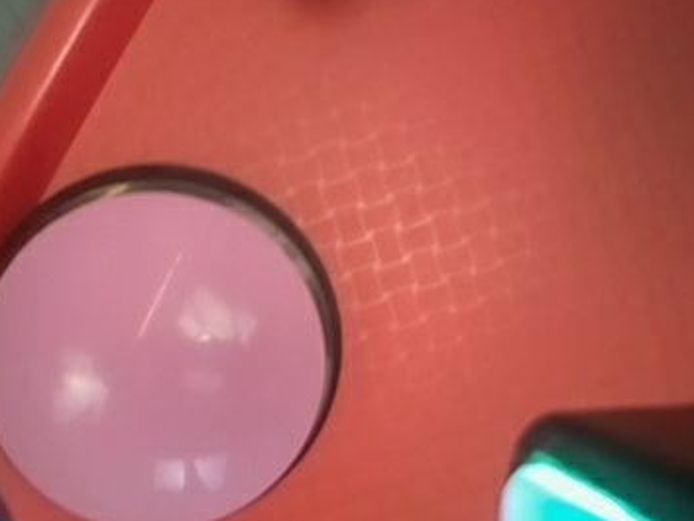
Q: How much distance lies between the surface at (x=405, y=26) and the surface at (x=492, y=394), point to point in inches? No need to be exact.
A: 4 inches
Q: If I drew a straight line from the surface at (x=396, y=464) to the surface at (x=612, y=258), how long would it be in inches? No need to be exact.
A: 3 inches
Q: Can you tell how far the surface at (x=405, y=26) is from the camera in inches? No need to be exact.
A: 7 inches
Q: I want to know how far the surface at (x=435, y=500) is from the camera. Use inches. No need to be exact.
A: 7 inches
